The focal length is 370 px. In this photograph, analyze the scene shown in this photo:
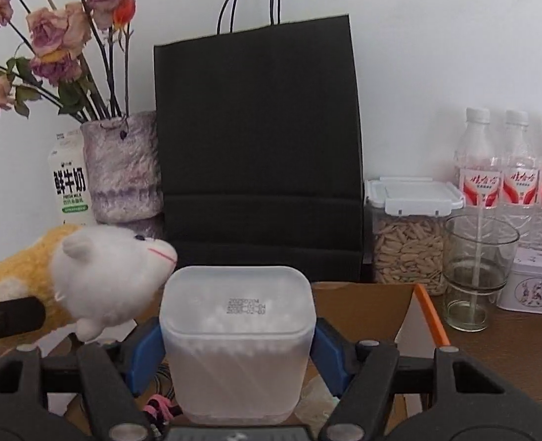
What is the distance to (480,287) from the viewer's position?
32.5cm

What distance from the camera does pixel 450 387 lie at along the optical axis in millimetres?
67

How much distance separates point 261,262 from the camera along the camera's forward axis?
45.8cm

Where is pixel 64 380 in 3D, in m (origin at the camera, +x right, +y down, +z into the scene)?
(-0.052, 0.041, 0.076)

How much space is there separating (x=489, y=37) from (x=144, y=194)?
533mm

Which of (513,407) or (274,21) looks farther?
(274,21)

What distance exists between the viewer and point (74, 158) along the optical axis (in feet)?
1.68

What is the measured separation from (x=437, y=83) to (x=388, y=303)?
0.31 metres

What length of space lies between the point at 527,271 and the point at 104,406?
1.444ft

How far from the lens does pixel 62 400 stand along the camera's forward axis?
0.837 ft

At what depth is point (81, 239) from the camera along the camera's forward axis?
0.15 metres

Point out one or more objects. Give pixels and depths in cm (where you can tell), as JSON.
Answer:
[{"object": "seed jar", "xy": [411, 237], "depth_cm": 40.2}, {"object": "plush toy", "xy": [109, 282], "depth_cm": 15.2}, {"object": "glass", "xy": [477, 277]}]

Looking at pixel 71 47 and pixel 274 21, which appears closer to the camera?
pixel 71 47

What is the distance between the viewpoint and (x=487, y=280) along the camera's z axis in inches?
12.59

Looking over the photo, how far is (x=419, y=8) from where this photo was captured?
41.0 centimetres

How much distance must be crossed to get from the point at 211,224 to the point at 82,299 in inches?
12.30

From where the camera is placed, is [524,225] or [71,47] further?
[524,225]

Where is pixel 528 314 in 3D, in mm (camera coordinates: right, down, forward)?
(316, 107, 354)
